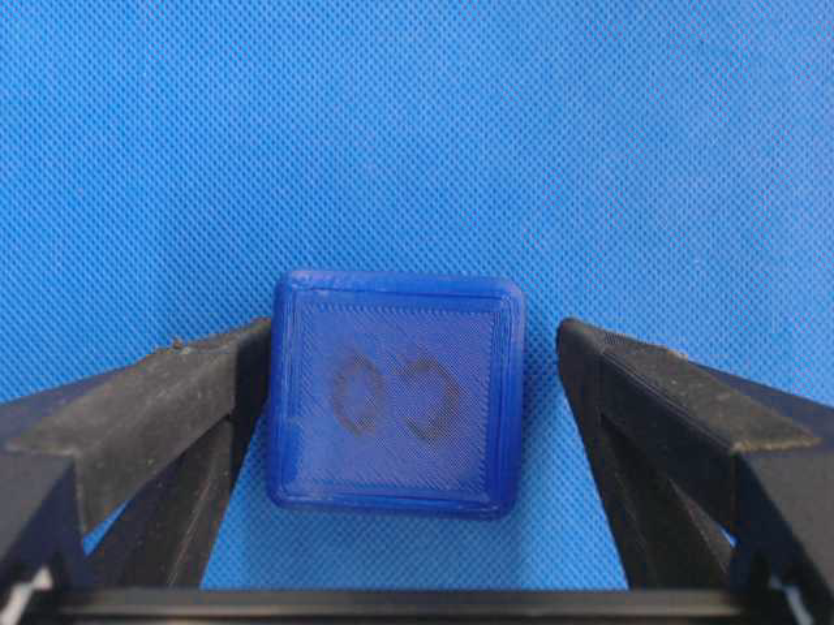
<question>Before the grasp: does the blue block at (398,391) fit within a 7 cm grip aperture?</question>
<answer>Yes</answer>
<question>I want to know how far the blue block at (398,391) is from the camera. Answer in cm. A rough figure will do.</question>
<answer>It's roughly 14 cm from the lens.</answer>
